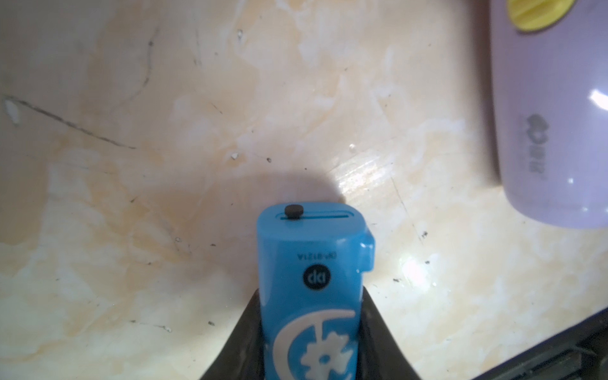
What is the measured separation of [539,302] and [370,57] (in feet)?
0.569

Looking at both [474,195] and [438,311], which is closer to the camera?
[474,195]

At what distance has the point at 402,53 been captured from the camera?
7.3cm

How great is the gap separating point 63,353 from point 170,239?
0.070 meters

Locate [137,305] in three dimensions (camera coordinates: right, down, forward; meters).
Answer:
(-0.070, 0.045, 0.092)

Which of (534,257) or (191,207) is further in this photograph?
(534,257)

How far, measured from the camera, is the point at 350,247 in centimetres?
6.5

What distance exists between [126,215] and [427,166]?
119mm

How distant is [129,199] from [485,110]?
14.1 cm

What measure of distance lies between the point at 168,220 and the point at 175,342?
0.059 metres

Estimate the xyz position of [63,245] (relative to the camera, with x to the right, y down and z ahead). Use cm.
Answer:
(-8.8, 1.9, 7.9)

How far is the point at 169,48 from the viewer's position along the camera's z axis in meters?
0.064

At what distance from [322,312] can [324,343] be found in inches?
0.44

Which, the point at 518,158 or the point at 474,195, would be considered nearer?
the point at 518,158

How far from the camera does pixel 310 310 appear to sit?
0.220ft

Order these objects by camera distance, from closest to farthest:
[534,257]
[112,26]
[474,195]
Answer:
1. [112,26]
2. [474,195]
3. [534,257]

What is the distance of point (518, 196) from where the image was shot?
3.26 inches

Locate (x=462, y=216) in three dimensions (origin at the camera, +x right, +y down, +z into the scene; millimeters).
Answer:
(75, 12, 101)

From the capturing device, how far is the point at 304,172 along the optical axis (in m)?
0.083

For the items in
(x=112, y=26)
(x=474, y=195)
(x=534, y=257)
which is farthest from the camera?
(x=534, y=257)

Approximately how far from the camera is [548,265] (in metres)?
0.122

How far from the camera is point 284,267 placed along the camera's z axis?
64mm

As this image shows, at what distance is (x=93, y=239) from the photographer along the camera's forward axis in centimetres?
8.0
